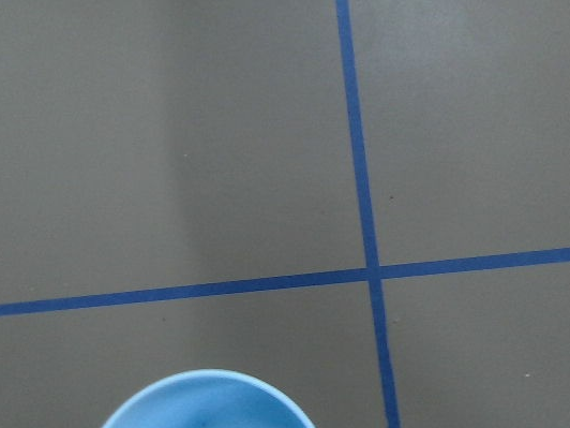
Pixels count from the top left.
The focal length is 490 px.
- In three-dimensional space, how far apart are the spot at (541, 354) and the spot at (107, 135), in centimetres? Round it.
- approx. 39 cm
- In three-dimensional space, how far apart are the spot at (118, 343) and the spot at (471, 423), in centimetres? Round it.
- approx. 29 cm
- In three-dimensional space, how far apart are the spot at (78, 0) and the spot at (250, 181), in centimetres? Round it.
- approx. 23 cm
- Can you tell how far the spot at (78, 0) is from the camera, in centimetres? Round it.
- approx. 44 cm
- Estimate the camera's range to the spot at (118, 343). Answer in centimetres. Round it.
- approx. 41 cm
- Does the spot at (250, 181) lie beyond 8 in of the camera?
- yes
